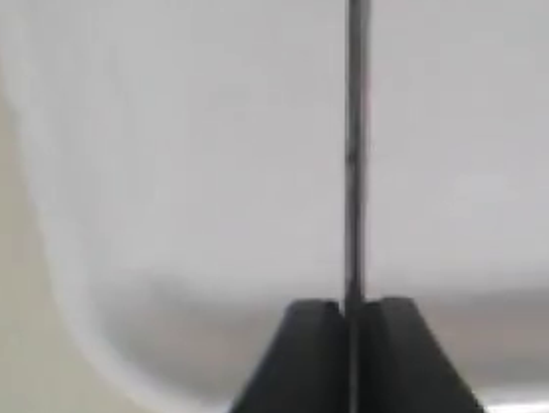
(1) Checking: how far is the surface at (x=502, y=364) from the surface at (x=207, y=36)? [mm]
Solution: 74 millimeters.
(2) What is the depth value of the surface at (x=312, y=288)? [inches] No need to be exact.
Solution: 7 inches.
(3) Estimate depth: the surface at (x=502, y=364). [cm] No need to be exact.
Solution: 17 centimeters.
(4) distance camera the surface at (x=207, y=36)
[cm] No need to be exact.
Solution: 16 centimeters.
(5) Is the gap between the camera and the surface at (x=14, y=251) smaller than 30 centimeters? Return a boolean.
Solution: True
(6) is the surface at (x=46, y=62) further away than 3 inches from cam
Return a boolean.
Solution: True
